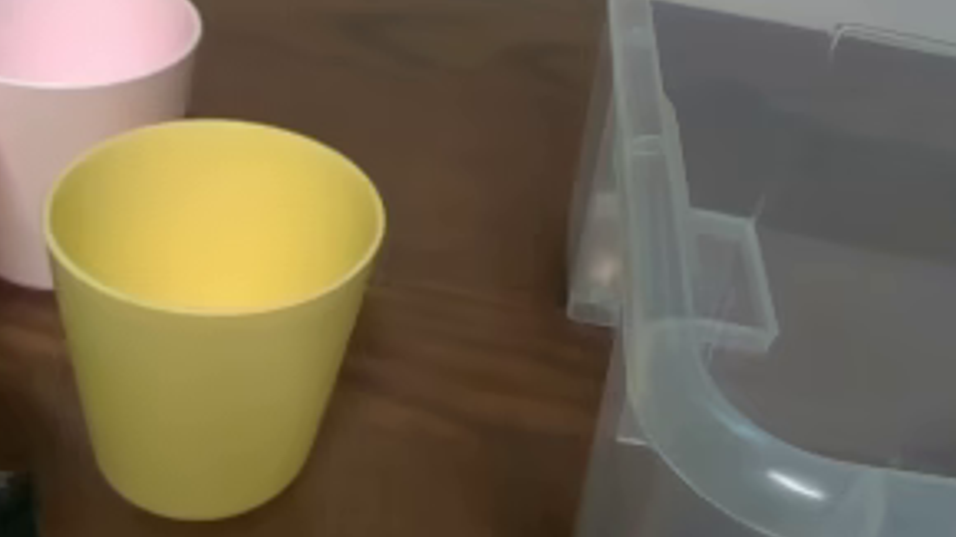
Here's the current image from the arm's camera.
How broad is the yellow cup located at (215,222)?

Close to 0.071 metres.

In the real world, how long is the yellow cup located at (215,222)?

It's about 0.100 metres long.

